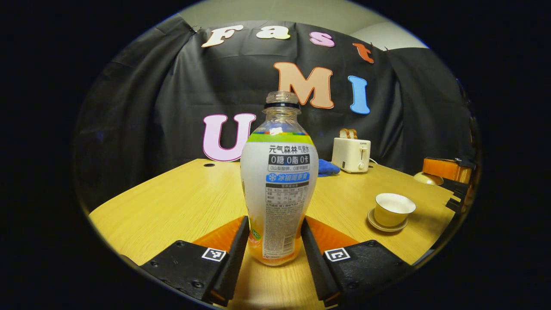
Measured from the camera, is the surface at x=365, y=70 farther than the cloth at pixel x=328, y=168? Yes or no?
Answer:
yes
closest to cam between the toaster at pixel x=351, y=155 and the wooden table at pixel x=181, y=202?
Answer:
the wooden table
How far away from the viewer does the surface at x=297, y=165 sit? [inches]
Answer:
3.5 in
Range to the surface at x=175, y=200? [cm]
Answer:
24.3 cm
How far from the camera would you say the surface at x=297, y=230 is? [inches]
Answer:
4.4 in
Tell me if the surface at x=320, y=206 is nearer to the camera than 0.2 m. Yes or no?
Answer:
no
